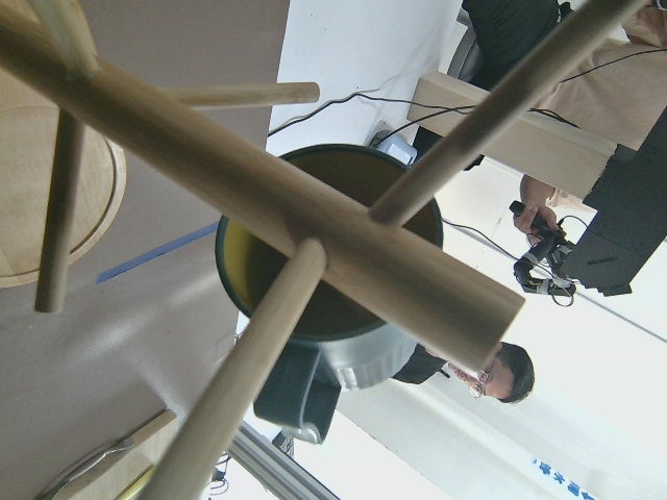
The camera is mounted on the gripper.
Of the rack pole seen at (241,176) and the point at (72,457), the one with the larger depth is the point at (72,457).
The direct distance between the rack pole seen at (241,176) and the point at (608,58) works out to 52.7 inches.
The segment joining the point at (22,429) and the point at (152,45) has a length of 13.5 inches.
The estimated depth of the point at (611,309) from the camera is 89.2 inches.
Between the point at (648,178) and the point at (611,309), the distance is 65.3 inches.
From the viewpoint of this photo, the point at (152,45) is 13.3 inches away.
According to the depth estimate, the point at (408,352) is 7.8 inches from the camera.
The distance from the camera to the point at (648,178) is 33.1 inches.
